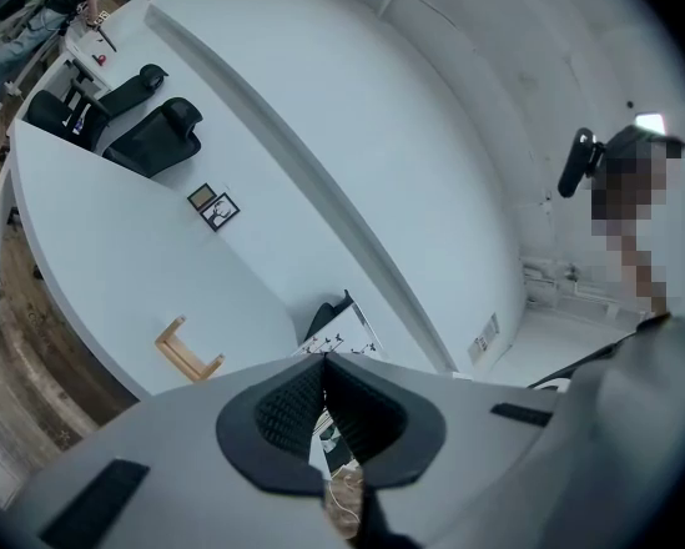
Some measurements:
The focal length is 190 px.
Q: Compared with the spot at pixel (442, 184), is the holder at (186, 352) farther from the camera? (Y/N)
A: N
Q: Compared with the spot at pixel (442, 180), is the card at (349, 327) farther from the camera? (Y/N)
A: N
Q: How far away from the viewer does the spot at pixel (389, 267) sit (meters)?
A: 1.240 m
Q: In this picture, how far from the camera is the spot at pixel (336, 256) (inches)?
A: 45.4 in
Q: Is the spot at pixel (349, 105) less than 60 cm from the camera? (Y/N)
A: N
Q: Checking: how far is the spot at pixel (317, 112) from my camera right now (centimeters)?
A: 84.2 cm
